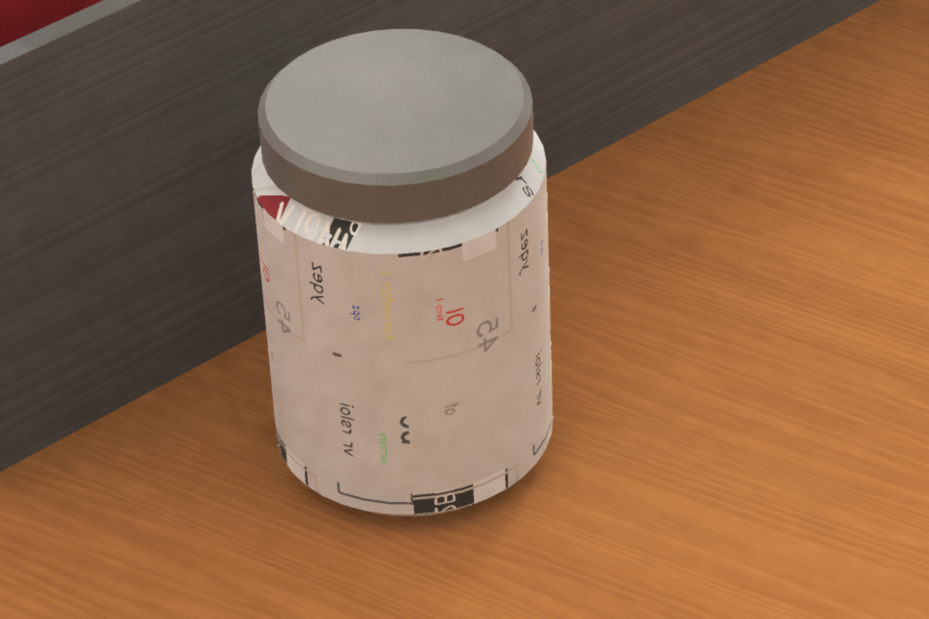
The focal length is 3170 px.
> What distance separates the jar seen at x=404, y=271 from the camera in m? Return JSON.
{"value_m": 0.760}
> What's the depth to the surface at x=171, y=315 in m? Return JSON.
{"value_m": 0.853}
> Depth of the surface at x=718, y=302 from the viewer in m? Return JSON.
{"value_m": 0.883}
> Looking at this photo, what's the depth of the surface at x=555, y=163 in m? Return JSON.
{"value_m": 0.932}
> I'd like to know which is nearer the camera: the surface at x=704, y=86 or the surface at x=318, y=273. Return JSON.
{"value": "surface at x=318, y=273"}
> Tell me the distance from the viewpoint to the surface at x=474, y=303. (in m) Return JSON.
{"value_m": 0.772}
